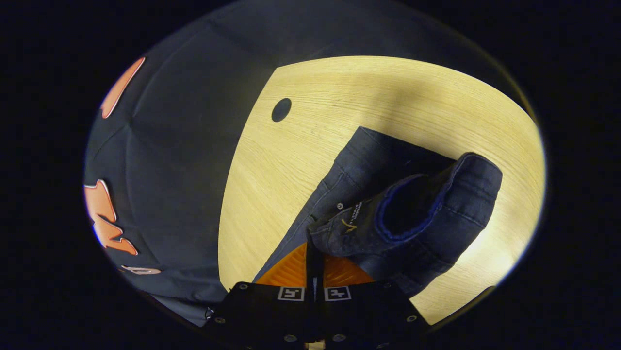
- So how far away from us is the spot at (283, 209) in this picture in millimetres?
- About 231 millimeters.
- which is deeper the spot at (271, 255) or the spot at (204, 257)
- The spot at (204, 257) is more distant.
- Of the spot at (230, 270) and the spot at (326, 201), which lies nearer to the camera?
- The spot at (326, 201) is closer to the camera.
